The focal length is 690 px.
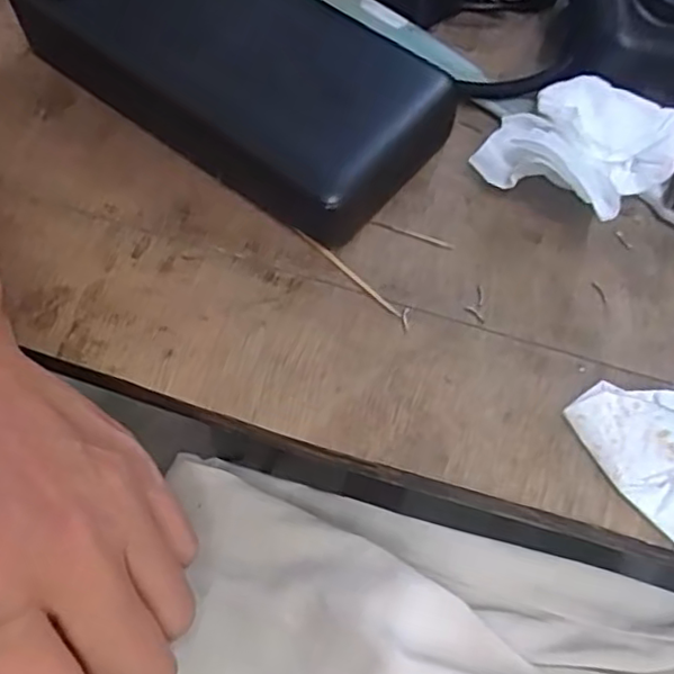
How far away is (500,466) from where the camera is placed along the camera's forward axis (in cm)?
20.1

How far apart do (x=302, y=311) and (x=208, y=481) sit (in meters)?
0.06

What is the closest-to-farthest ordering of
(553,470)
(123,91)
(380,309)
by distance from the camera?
1. (553,470)
2. (380,309)
3. (123,91)

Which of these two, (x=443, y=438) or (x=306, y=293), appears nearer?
(x=443, y=438)

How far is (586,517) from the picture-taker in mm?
193

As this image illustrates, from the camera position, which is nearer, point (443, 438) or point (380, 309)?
point (443, 438)

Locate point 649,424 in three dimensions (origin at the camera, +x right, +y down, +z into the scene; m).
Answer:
(0.092, 0.026, 0.199)

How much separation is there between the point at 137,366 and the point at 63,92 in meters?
0.12

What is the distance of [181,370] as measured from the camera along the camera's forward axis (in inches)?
8.51

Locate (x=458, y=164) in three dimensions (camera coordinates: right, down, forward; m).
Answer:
(0.044, -0.062, 0.255)

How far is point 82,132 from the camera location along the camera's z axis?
10.44 inches

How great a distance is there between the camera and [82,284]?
233 millimetres

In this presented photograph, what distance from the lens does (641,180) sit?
23.3 centimetres

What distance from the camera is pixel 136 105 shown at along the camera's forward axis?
257 mm

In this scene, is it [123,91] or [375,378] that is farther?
[123,91]

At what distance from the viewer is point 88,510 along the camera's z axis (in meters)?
0.17

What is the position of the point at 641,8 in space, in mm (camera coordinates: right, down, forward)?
(99, -105, 230)

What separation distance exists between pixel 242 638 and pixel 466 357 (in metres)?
0.11

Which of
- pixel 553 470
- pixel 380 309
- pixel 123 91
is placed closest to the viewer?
pixel 553 470

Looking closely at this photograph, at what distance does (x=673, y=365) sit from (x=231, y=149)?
0.16 meters

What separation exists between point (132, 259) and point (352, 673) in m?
0.15

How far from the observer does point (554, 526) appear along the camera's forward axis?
7.88 inches

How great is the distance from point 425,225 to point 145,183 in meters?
0.10
